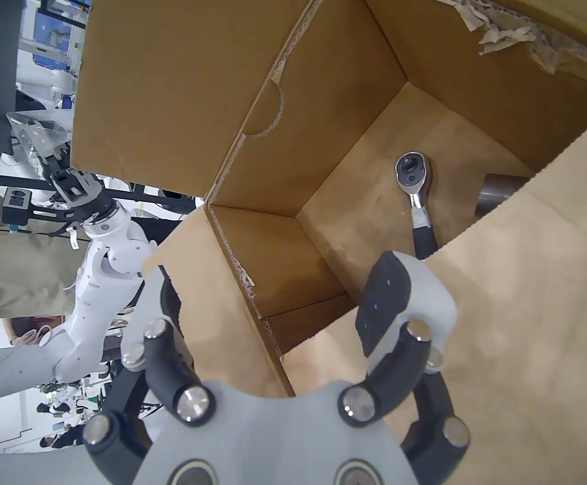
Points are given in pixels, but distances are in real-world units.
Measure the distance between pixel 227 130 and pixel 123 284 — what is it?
40.8 centimetres

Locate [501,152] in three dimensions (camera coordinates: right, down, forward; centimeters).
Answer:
(20.4, -9.1, 18.6)

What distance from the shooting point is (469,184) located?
20.4 cm

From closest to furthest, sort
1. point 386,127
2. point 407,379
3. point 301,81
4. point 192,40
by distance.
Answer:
point 407,379 < point 192,40 < point 301,81 < point 386,127

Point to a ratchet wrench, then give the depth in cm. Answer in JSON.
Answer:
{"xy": [415, 193], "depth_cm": 22.5}

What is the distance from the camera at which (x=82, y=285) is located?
0.429 meters

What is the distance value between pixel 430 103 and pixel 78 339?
0.716 metres

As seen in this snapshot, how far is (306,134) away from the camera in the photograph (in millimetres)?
240

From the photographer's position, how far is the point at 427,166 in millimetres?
221

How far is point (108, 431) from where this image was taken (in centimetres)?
6.1

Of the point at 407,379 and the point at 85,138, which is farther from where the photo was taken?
the point at 85,138

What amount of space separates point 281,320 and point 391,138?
0.797ft

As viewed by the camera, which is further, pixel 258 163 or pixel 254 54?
pixel 258 163

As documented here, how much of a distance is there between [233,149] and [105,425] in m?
0.216

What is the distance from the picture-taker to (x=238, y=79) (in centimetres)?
17.0

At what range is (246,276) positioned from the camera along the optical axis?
0.214 meters

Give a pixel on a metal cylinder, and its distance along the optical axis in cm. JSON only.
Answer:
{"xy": [497, 187], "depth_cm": 16.7}

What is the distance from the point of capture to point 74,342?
458mm

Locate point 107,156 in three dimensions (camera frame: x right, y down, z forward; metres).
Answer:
(-0.143, -0.078, 0.178)
